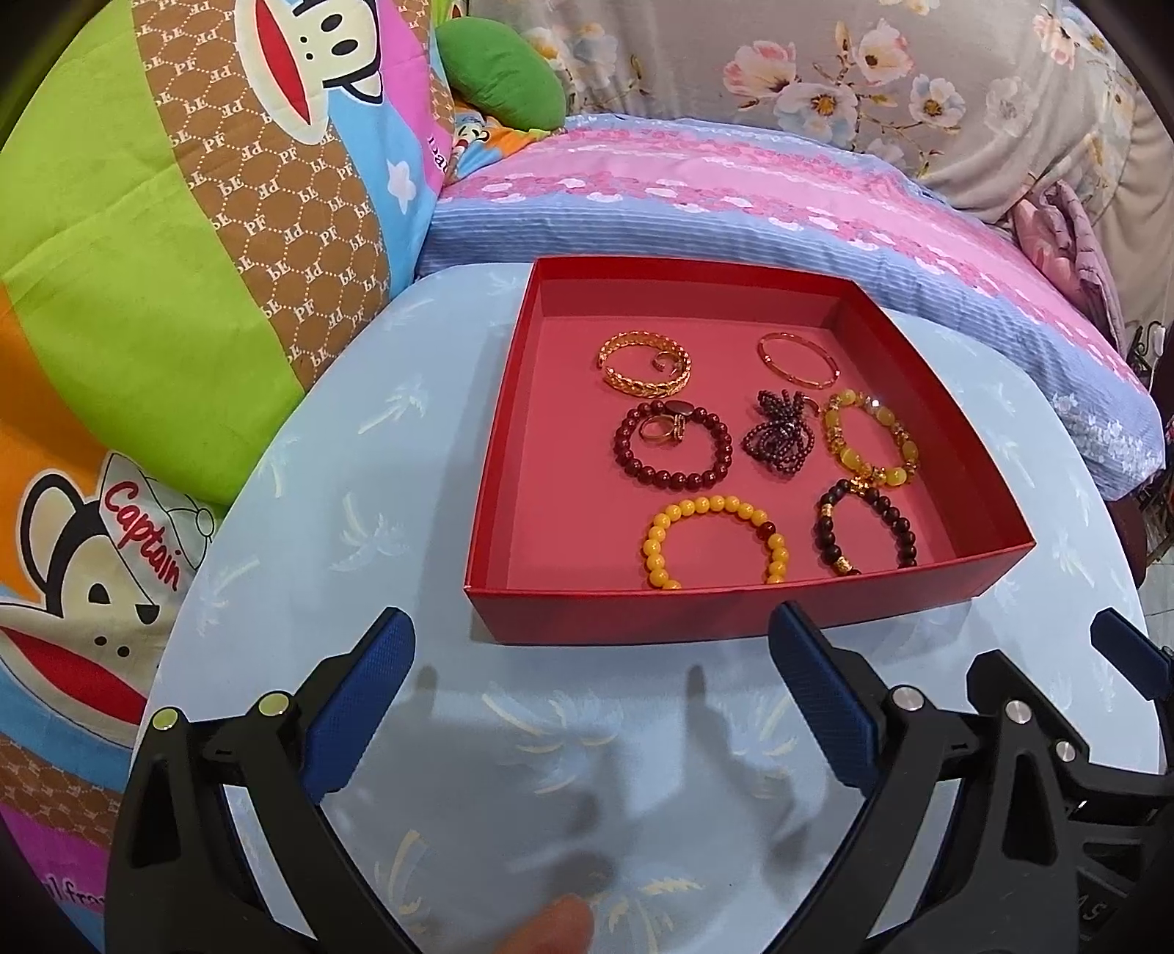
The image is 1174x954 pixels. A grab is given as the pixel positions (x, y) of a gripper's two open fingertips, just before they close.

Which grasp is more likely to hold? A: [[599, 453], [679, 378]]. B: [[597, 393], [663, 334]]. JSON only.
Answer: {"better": "B", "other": "finger_hits_object"}

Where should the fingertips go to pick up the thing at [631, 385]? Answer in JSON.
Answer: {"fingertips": [[580, 359], [706, 371]]}

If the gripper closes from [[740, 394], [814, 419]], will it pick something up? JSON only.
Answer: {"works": true}

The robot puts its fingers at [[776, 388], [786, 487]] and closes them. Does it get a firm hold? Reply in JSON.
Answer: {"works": true}

